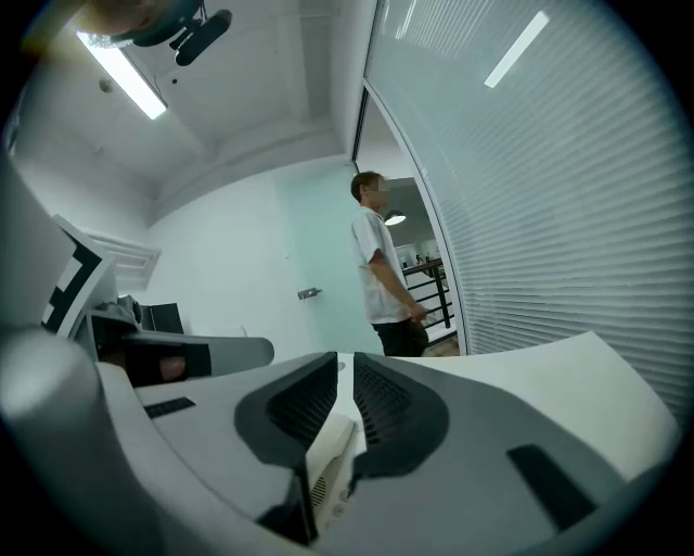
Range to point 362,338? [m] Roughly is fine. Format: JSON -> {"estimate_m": 1.5}
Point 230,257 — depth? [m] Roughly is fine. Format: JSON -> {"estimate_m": 1.5}
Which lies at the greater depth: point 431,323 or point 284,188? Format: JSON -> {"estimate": "point 431,323"}
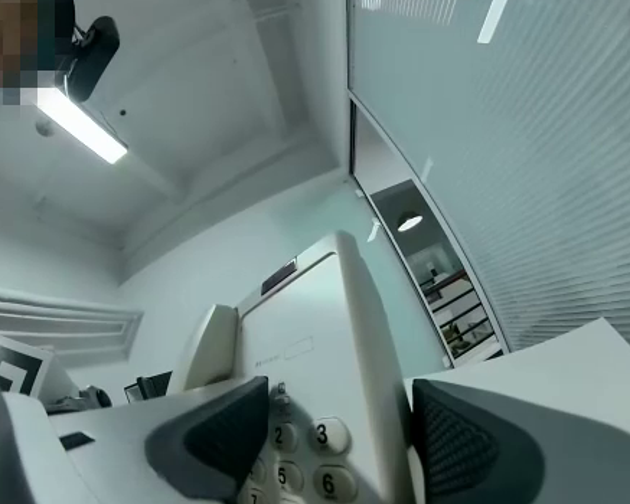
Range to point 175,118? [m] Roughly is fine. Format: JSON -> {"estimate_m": 1.9}
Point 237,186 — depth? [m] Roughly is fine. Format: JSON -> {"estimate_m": 2.4}
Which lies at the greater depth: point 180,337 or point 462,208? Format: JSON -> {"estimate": "point 180,337"}
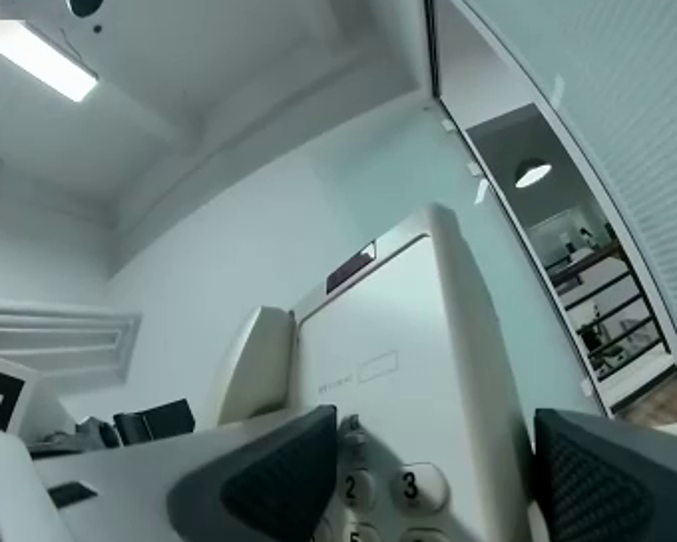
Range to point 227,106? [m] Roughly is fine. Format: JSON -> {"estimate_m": 2.4}
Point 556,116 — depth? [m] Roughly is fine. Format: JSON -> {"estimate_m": 0.6}
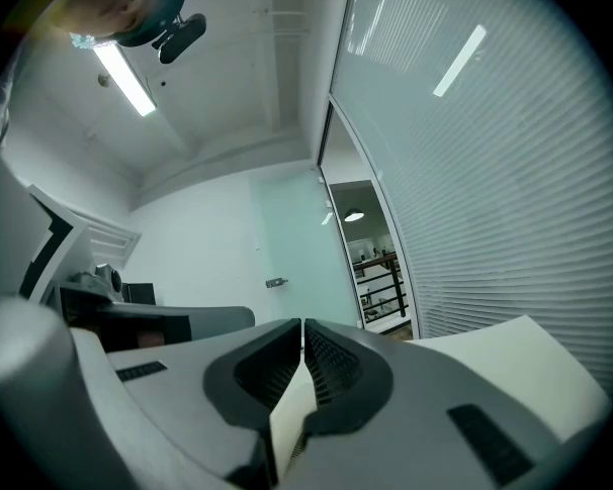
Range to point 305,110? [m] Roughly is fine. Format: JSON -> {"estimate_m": 1.6}
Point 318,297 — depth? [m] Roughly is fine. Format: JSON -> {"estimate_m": 1.5}
